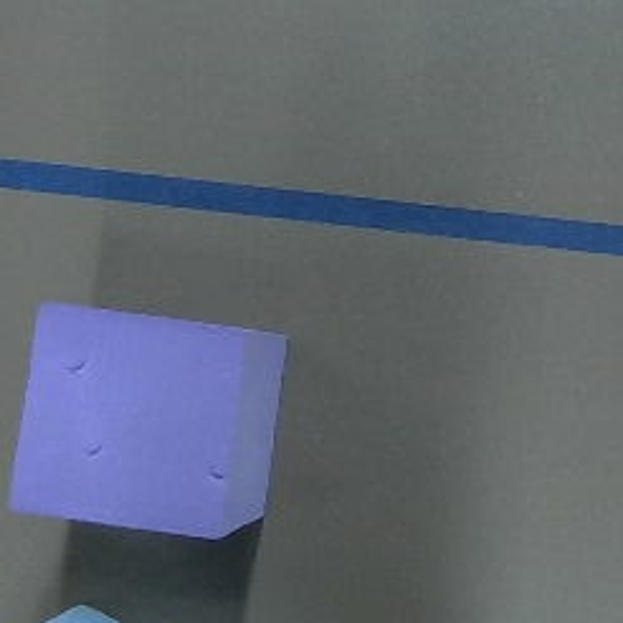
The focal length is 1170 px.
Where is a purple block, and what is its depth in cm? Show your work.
Position in the image: (148, 419)
Endpoints: (133, 525), (163, 317)
Span in pixels = √((163 - 133)² + (525 - 317)²) = 210 px
True span ≈ 5.9 cm
Distance from the camera = focal length · true span / span in pixels = 1170 · 5.9 / 210 = 32.9 cm
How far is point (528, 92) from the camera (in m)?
0.390
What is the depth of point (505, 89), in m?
0.391
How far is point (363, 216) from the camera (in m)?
0.391
